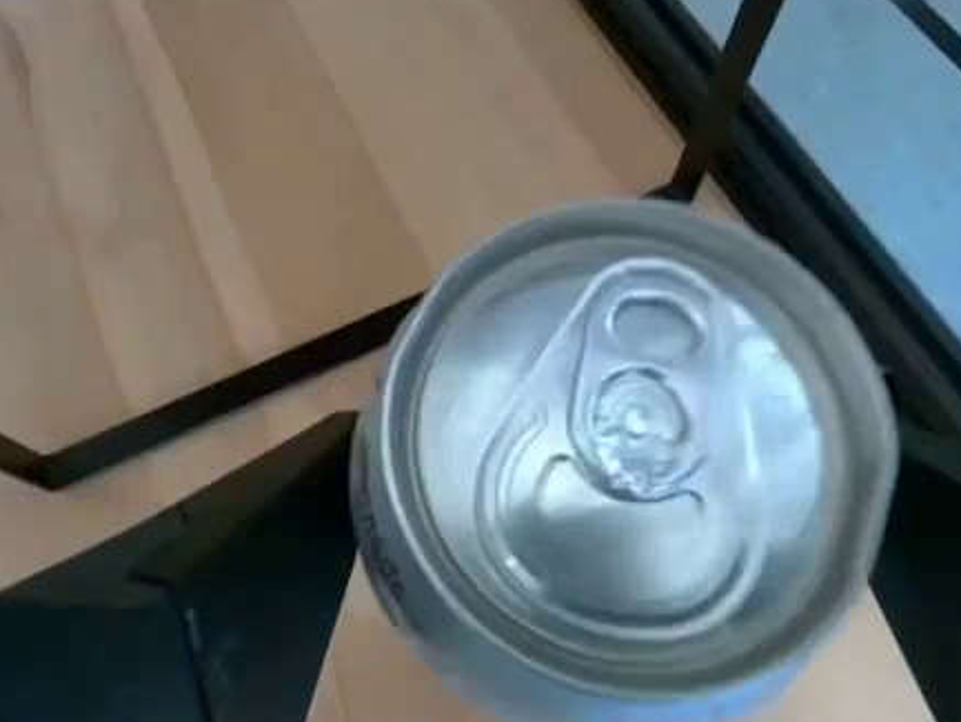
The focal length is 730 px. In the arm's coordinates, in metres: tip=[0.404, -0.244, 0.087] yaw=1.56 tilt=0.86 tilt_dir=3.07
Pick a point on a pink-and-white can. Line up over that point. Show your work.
Pink-and-white can: pixel (631, 414)
Where the gripper would land: (599, 455)
Offset right in the image ≈ -0.001 m
Offset up in the image ≈ -0.004 m
Image right, in the arm's axes = (cos(yaw), sin(yaw)) = (cos(1.56), sin(1.56)) = (0.011, 1.000)
Image up, in the arm's axes = (-sin(yaw), cos(yaw)) = (-1.000, 0.011)
Move = offset right × image right + offset up × image up = -0.001 × (0.011, 1.000) + (-0.004) × (-1.000, 0.011) = (0.004, -0.001) m
Target = tip + move = (0.404, -0.244) + (0.004, -0.001) = (0.408, -0.245) m
Distance to move = √(0.004² + (-0.001)²) = 0.004 m
Lined up to begin with (within 0.02 m)? 0.004 < 0.02, so yes
